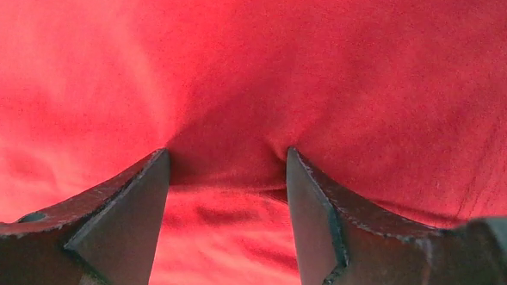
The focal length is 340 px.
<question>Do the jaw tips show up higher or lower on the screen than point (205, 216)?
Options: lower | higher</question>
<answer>higher</answer>
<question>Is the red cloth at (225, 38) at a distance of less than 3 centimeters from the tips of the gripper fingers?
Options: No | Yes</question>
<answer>No</answer>
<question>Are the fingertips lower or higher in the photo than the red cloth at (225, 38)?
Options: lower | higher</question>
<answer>lower</answer>
